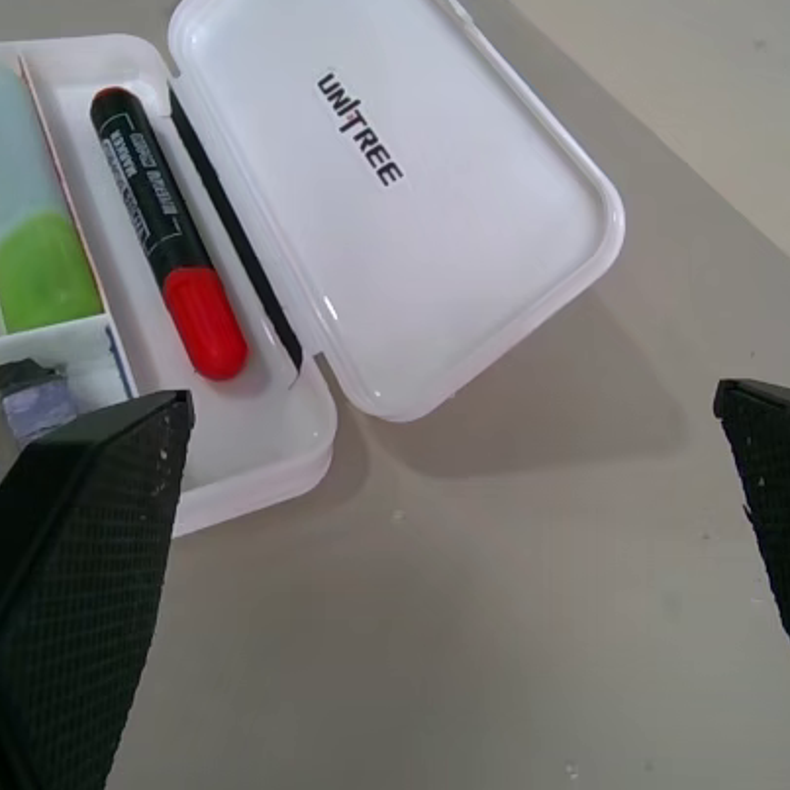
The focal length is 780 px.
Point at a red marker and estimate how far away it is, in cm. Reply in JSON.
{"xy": [163, 232], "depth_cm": 23.5}
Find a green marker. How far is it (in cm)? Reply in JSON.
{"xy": [18, 220], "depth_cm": 22.3}
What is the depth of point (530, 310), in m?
0.190
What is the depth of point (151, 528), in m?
0.086
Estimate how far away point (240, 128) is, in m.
0.271
